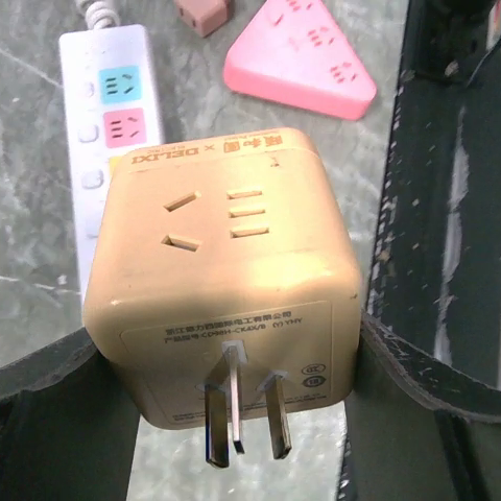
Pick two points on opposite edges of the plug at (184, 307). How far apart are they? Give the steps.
Actual span ~ 5.5 cm
Edges: (84, 322), (360, 281)
Span in pixels = sqrt((360 - 84)**2 + (322 - 281)**2) = 279 px
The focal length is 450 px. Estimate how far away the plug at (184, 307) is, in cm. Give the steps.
Depth = focal length * actual span / span in pixels = 450 * 5.5 / 279 = 8.9 cm
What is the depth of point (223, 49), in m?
0.44
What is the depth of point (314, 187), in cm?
10.3
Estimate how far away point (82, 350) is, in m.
0.10
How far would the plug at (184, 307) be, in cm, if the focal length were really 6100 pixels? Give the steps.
Depth = focal length * actual span / span in pixels = 6100 * 5.5 / 279 = 120.3 cm
